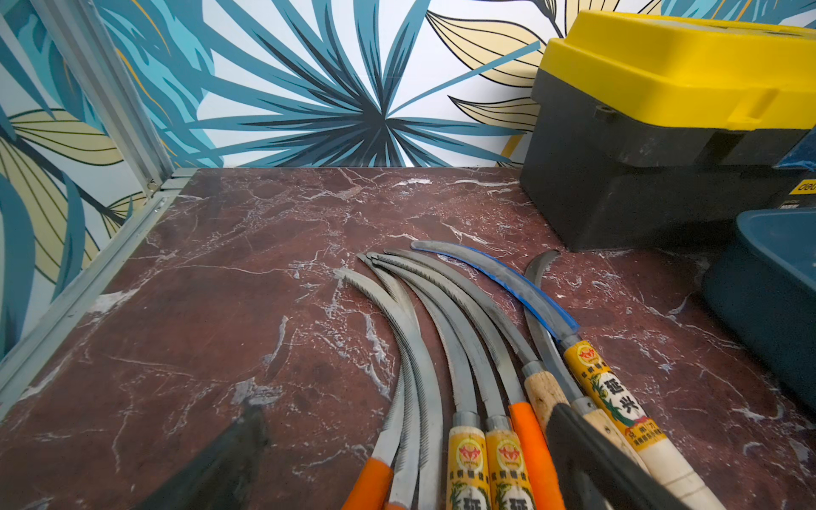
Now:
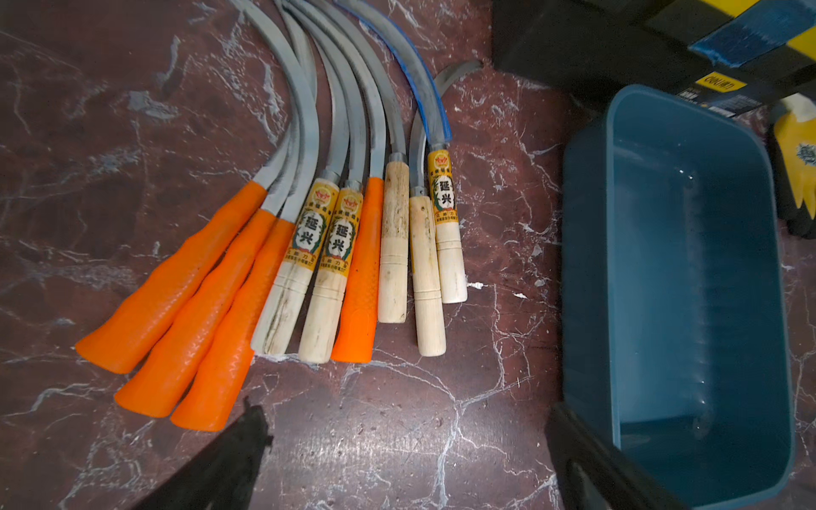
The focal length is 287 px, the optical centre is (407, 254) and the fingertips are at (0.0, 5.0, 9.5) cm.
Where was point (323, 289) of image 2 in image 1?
out of view
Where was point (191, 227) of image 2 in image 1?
out of view
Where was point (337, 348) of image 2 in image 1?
out of view
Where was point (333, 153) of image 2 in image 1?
[458, 386]
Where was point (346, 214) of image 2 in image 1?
[513, 476]
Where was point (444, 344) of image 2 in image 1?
out of view
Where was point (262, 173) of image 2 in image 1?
[382, 441]
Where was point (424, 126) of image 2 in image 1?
[541, 322]
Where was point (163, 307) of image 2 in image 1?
out of view
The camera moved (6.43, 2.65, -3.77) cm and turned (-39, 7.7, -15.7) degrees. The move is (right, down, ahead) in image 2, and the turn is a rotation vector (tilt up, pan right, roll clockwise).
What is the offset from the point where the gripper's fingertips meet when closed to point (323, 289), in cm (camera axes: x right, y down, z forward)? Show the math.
Match in image 1: out of view, so can't triangulate
Depth ≈ 21.4 cm
Right of the camera = (x - centre x) * depth / focal length = (323 - 407) * 21.4 / 287 = -6.3 cm
Down from the camera = (y - centre y) * depth / focal length = (289 - 254) * 21.4 / 287 = 2.6 cm
Offset = (right, down, depth) - fingertips = (-6.3, 2.6, 21.4) - (0.0, 5.0, 9.5) = (-6.3, -2.4, 11.9) cm
Is that point where the fingertips would close? no
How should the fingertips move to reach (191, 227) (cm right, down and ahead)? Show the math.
Match in image 1: out of view, so can't triangulate
Depth ≈ 21.2 cm
Right of the camera ≈ -16.1 cm
Down from the camera ≈ -1.9 cm
Offset = (right, down, depth) - fingertips = (-16.1, -1.9, 21.2) - (0.0, 5.0, 9.5) = (-16.1, -6.9, 11.7) cm
Is that point where the fingertips would close? no
